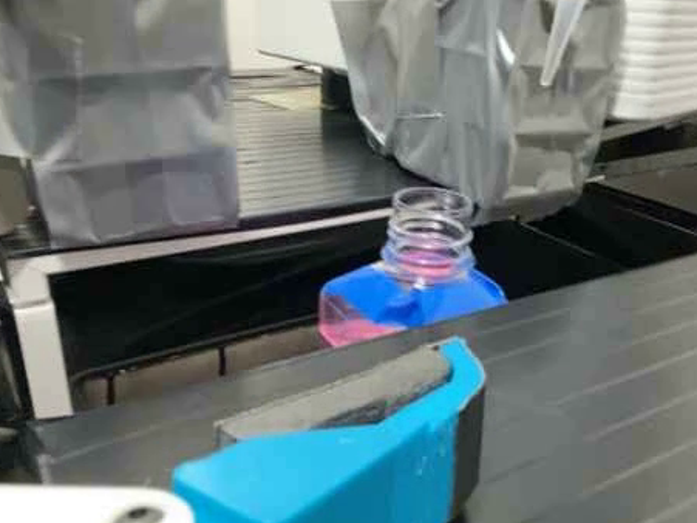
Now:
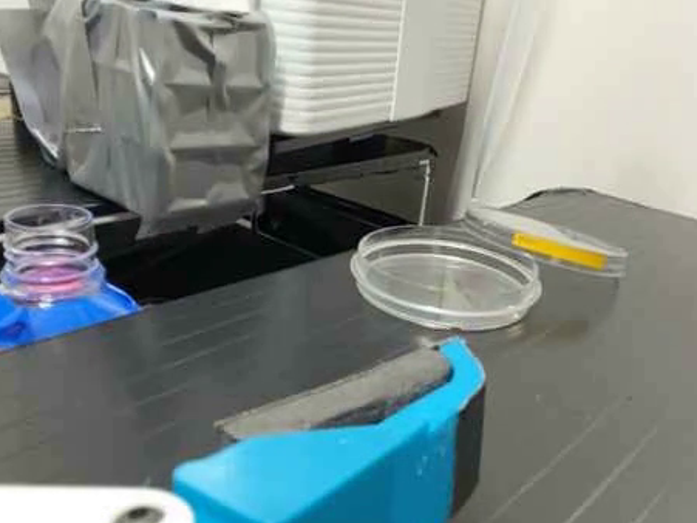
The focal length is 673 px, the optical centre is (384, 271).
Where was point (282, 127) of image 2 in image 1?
[615, 112]
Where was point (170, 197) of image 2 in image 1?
[507, 184]
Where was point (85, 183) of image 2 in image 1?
[418, 169]
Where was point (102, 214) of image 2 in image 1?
hidden
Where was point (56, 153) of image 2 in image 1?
[382, 140]
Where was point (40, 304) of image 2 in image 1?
[415, 285]
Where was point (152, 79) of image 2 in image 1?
[509, 61]
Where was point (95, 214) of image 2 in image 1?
hidden
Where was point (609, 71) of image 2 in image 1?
out of view
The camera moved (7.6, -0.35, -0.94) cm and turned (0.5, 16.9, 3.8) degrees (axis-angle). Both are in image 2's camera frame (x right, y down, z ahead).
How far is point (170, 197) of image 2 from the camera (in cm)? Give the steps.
In image 1: (507, 184)
Lens distortion: small
Corrected for the turn = (507, 184) rotated by (-0.5, -16.9, -3.8) degrees = (301, 189)
Shift in x = 301 - 170 = 131 px
Pixels from centre = 301 - 384 = -83 px
Depth = (focal length × move right - pixels from centre × move ahead) / shift = (673 × 7.6 - (-83) × (-0.94)) / 131 = (5114.8 - 78.02) / 131 = 5036.78 / 131 = 38.4 cm
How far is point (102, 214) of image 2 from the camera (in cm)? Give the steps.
In image 1: hidden, so can't triangulate
Estimated depth ≈ 40.0 cm
